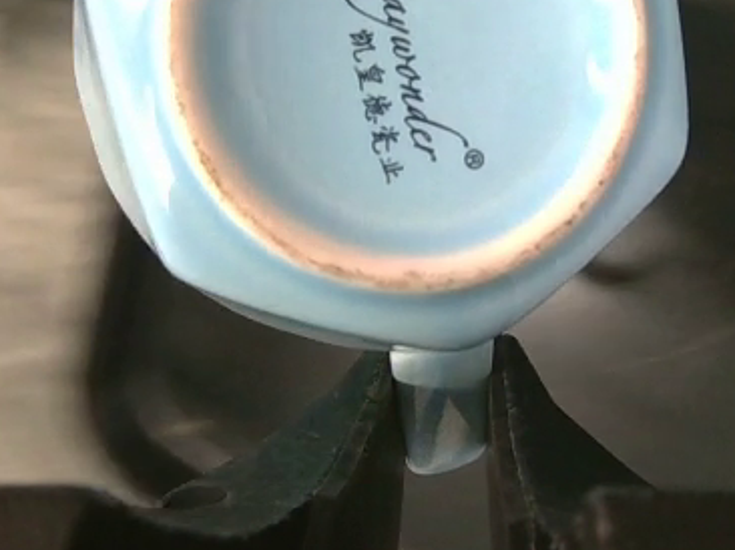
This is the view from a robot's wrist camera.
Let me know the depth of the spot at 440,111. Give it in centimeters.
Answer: Roughly 8 centimeters
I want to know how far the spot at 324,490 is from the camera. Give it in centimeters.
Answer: Roughly 8 centimeters
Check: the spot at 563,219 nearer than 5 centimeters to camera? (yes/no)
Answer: No
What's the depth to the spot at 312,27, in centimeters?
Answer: Roughly 8 centimeters
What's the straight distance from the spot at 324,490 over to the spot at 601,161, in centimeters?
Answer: Roughly 4 centimeters
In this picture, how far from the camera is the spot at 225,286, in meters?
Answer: Roughly 0.08 meters
